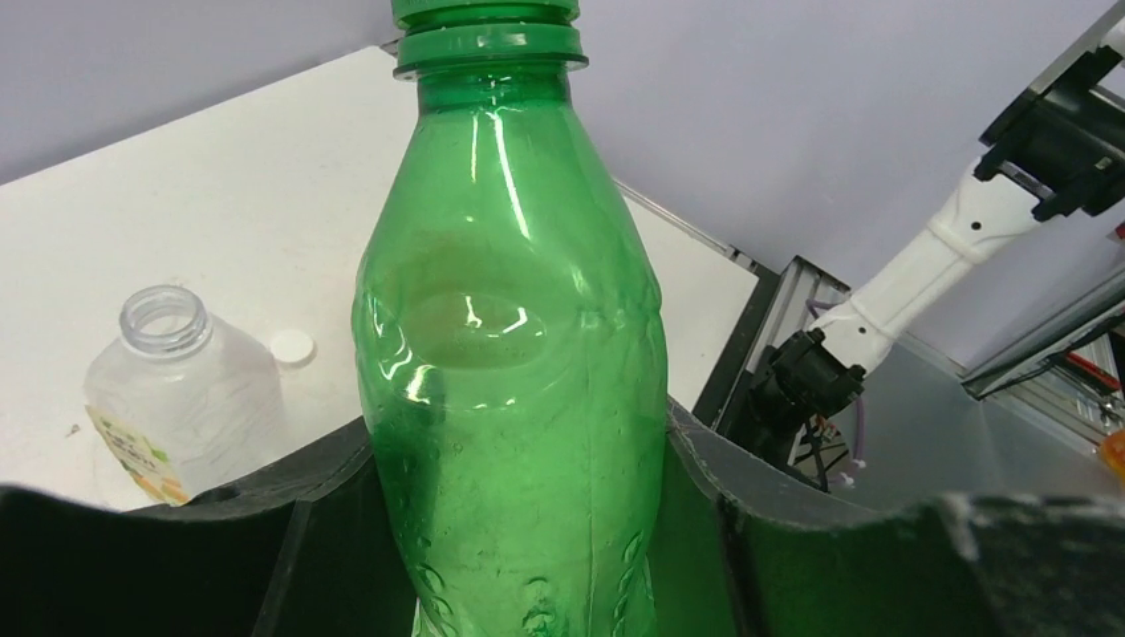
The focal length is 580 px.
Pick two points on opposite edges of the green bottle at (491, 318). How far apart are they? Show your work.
Actual size ≈ 5.0 cm
Opposite edges: (353, 318), (660, 318)
Size in the image = 660 - 353 = 307 px
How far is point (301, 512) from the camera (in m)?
0.03
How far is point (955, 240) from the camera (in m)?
0.43
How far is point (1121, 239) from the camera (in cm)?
64.7
